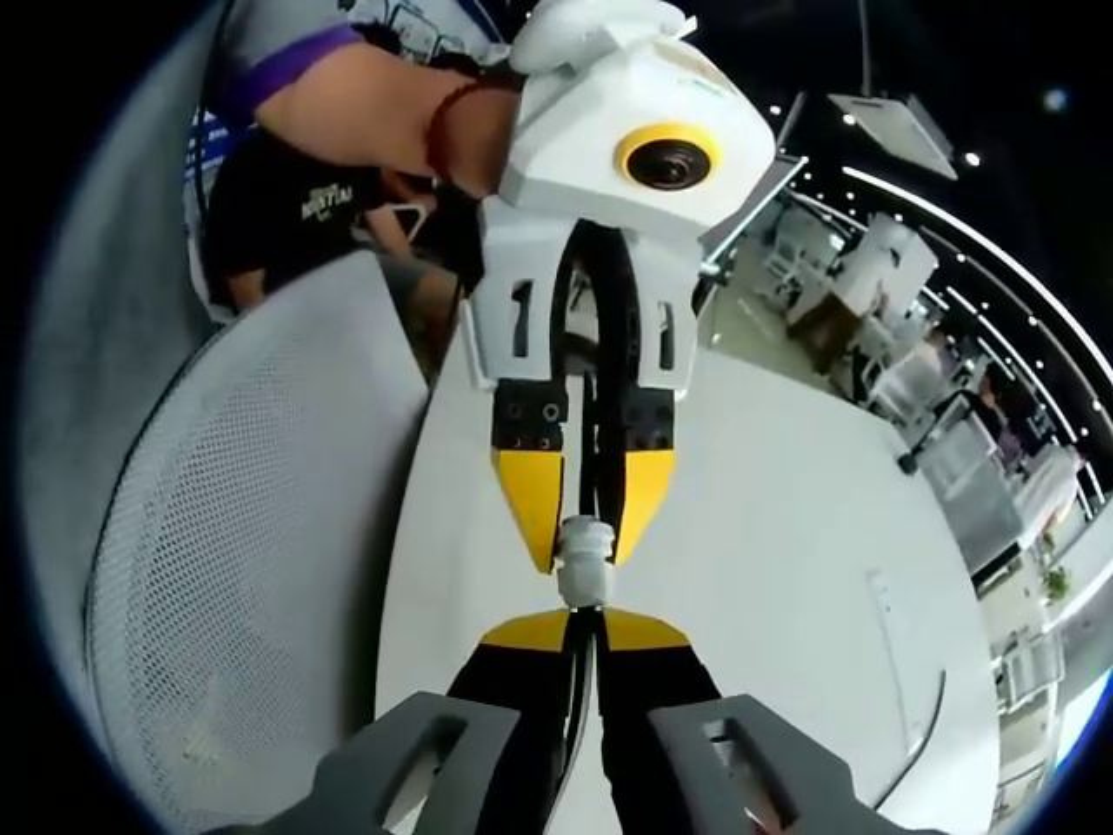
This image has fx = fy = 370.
check: width of the gland < 4.8 cm?
yes
Please tell me the depth of the gland as seen from the camera.
11.8 cm
